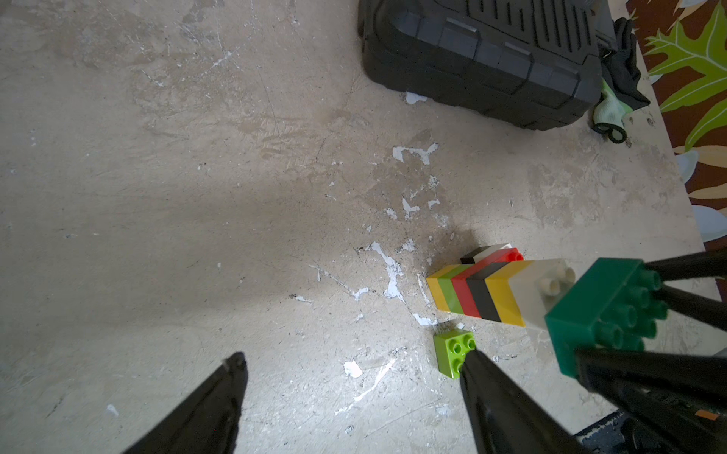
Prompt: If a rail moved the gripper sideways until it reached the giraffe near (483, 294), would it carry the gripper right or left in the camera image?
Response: Right.

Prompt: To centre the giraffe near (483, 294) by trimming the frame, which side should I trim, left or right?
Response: Left.

